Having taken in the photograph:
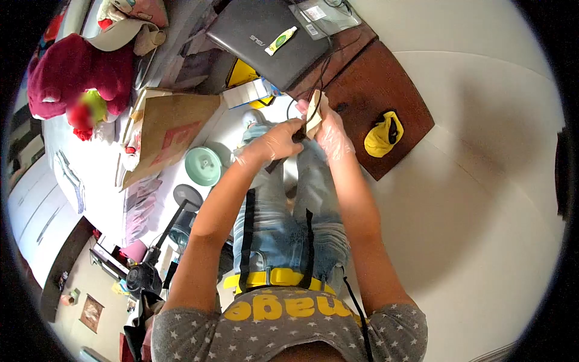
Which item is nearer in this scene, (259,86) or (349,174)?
(349,174)

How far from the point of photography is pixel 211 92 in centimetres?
86.6

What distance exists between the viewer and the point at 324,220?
563 millimetres

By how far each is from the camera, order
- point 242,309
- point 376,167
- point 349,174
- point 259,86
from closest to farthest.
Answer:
1. point 242,309
2. point 349,174
3. point 376,167
4. point 259,86

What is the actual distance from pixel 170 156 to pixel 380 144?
111.8cm

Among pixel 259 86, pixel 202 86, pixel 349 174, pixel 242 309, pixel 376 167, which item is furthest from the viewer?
pixel 259 86

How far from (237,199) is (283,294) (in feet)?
0.618

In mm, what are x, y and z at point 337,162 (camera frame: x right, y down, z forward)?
(102, -24, 378)

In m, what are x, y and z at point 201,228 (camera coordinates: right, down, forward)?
(-0.165, 0.102, 0.312)

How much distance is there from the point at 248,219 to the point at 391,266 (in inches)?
16.12

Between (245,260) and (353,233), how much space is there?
0.912 ft

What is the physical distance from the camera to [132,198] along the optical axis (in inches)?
40.50

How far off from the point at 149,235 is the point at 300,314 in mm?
2442

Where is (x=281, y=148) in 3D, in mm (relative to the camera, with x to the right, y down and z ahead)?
(-14, -51, 356)

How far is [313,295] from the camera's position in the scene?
24.0 centimetres

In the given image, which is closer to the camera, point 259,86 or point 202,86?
point 202,86

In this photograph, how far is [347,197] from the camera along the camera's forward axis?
37.4 centimetres

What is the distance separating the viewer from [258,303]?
0.708ft

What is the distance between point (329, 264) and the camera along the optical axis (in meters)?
0.432

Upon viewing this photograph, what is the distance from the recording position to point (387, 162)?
67.8cm

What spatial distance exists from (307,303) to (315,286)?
17.5 centimetres

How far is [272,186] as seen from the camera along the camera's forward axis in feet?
2.157
